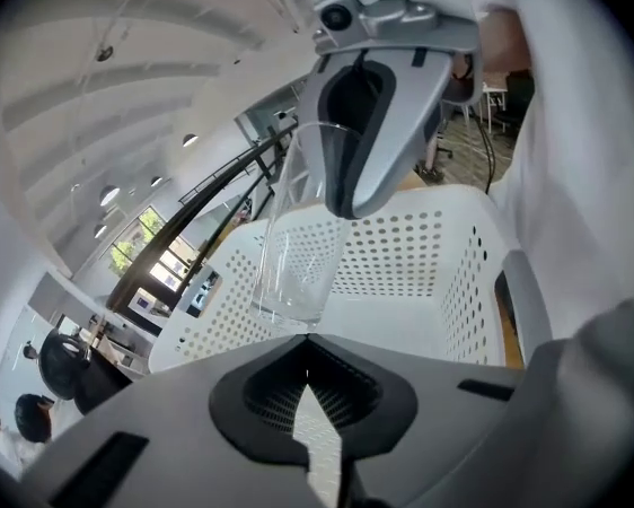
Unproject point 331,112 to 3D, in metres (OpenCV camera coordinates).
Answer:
(0.010, -0.090, 0.090)

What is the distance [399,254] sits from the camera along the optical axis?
0.213 meters

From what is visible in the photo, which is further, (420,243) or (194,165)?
(194,165)

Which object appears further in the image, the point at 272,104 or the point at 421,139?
the point at 272,104

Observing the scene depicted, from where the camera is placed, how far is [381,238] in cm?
20.4

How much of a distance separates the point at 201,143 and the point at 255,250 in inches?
256.96

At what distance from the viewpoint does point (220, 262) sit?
0.812 feet

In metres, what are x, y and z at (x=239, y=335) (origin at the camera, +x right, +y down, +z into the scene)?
(-0.131, 0.142, 0.261)

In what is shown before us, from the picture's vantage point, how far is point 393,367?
59 mm

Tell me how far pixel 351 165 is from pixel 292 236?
48 millimetres

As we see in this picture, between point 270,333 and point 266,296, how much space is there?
0.269 m

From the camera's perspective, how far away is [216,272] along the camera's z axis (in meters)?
0.244

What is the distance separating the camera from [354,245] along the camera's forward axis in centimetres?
22.4

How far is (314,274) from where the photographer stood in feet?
0.315

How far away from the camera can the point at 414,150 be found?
0.225ft

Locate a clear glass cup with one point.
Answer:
(298, 255)

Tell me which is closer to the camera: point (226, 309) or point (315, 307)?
point (315, 307)

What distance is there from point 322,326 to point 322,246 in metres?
0.275
